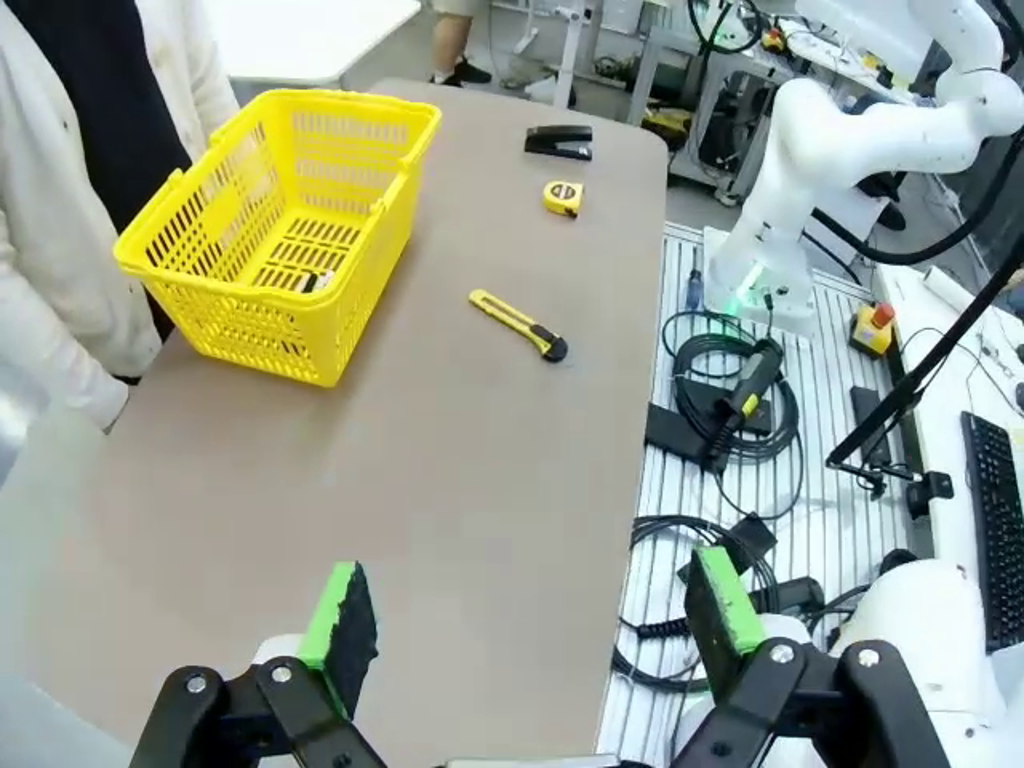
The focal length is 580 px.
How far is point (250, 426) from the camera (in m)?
0.594
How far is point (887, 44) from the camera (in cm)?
173.3
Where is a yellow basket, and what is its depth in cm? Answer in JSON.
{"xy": [300, 196], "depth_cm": 76.5}
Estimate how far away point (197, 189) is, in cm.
56.8
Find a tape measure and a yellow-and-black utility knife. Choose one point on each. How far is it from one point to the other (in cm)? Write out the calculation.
Tape measure: at (564, 199), depth ~ 84.2 cm
Yellow-and-black utility knife: at (552, 348), depth ~ 68.7 cm
Offset across the image ~ 24.0 cm
Depth offset = 84.2 - 68.7 = 15.5 cm
Total distance = sqrt(offset across the image**2 + depth offset**2) = sqrt(24.0**2 + 15.5**2) = 28.6 cm
